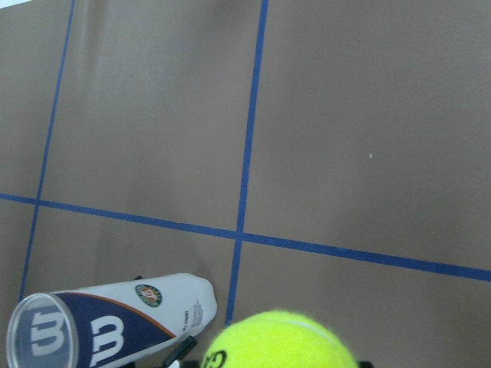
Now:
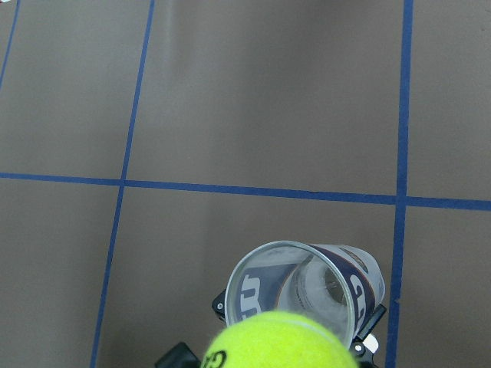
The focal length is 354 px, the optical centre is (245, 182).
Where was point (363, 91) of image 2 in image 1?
[220, 136]
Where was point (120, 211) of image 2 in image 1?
[35, 228]
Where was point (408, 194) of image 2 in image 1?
[245, 230]
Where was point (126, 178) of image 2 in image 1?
[41, 198]
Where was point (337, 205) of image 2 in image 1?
[194, 236]
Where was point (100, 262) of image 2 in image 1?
[18, 273]
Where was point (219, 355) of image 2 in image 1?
out of view
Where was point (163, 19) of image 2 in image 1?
[76, 52]
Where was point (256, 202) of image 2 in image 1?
[135, 228]
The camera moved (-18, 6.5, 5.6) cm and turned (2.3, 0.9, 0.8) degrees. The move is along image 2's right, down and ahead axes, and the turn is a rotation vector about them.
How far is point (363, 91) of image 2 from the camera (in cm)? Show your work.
Same point in image 1: (220, 136)
Lens distortion: small
With the camera's turn undone = (220, 136) rotated by (-2.3, -0.9, -0.8) degrees = (214, 151)
Shift in x = 214 - 363 = -149 px
Pixels from centre = 214 - 245 = -31 px
Depth = (focal length * move right - pixels from centre * move ahead) / shift = (354 * (-18) - (-31) * 5.6) / (-149) = (-6372 - (-173.6)) / (-149) = -6198.4 / (-149) = 41.6 cm
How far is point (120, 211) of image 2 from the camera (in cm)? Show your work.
Same point in image 1: (35, 228)
Lens distortion: small
With the camera's turn undone = (35, 228) rotated by (-2.3, -0.9, -0.8) degrees = (27, 246)
Shift in x = 27 - 120 = -93 px
Pixels from centre = 27 - 245 = -218 px
Depth = (focal length * move right - pixels from centre * move ahead) / shift = (354 * (-18) - (-218) * 5.6) / (-93) = (-6372 - (-1220.8)) / (-93) = -5151.2 / (-93) = 55.4 cm
